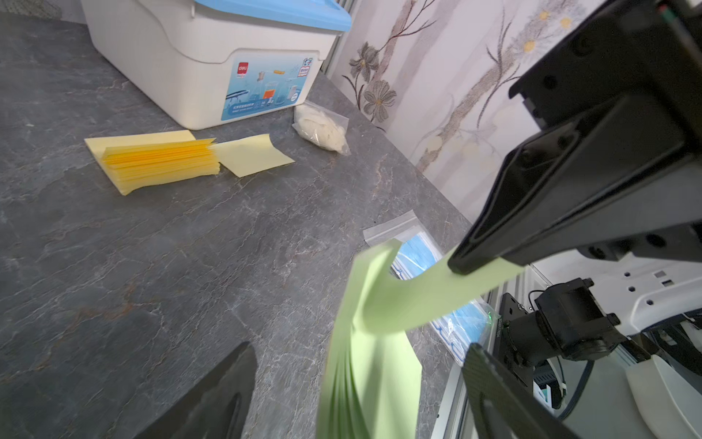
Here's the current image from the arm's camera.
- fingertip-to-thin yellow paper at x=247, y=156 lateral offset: 16 cm to the left.
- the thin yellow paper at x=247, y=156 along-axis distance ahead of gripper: 30 cm.
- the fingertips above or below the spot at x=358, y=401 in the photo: Above.
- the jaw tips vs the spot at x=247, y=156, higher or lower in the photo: Lower.
